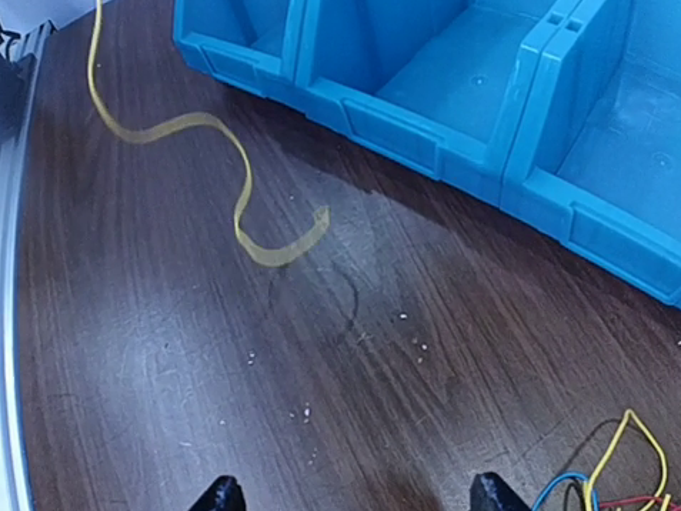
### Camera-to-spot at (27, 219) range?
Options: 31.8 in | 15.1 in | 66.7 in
15.1 in

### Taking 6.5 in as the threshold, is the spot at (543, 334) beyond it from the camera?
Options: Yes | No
Yes

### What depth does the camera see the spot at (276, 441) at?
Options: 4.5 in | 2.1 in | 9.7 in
9.7 in

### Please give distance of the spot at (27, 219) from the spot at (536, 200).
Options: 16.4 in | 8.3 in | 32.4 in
16.4 in

